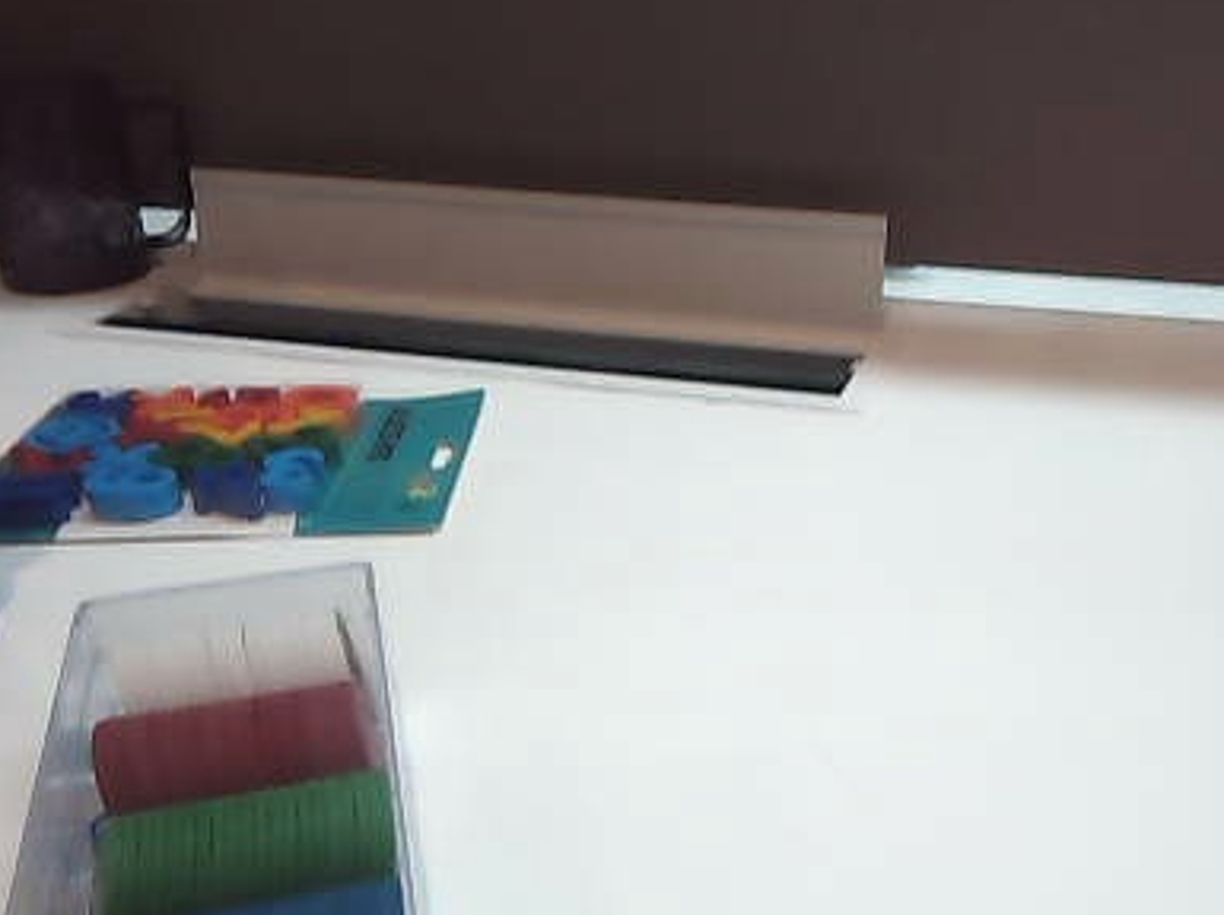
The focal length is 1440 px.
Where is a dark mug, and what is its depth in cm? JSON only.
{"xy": [42, 135], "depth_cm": 71.4}
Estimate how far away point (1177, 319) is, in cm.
70.9
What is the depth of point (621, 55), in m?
0.700
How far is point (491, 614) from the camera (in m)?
0.459
